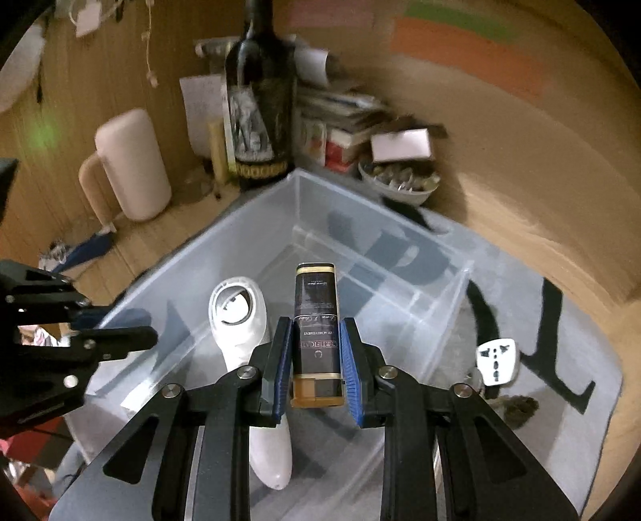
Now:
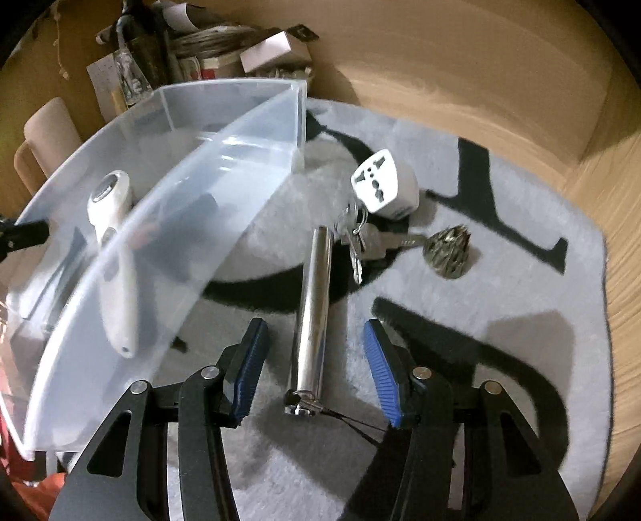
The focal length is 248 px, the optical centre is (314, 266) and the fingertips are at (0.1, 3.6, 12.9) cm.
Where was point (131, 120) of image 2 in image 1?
[257, 212]
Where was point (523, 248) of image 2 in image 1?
[564, 397]
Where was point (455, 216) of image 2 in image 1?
[529, 374]
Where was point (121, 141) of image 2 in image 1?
[241, 233]
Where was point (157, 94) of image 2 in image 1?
[292, 182]
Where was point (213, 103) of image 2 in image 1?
[355, 217]
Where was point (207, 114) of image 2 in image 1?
[343, 222]
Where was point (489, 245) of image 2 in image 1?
[543, 398]
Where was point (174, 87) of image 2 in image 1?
[314, 181]
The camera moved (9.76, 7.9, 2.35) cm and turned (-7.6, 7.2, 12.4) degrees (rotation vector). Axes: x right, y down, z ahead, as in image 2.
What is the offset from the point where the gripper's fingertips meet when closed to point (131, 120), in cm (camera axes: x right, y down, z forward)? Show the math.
In image 1: (257, 212)
Lens distortion: too large to triangulate
Depth by eye ≈ 15.4 cm
Right of the camera ≈ -17.2 cm
Down from the camera ≈ -13.7 cm
From the fingertips = (right, down, depth) - fingertips = (-17.2, -13.7, 15.4) - (0.1, 3.6, 12.9) = (-17.3, -17.3, 2.5) cm
If I closed now, would that point be between the fingertips? no
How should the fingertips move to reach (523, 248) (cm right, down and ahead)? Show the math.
In image 1: (564, 397)
Lens distortion: too large to triangulate
Depth by eye ≈ 15.7 cm
Right of the camera ≈ 18.1 cm
Down from the camera ≈ -1.5 cm
From the fingertips = (right, down, depth) - fingertips = (18.1, -1.5, 15.7) - (0.1, 3.6, 12.9) = (18.0, -5.1, 2.8) cm
If I closed now, would that point be between the fingertips? no
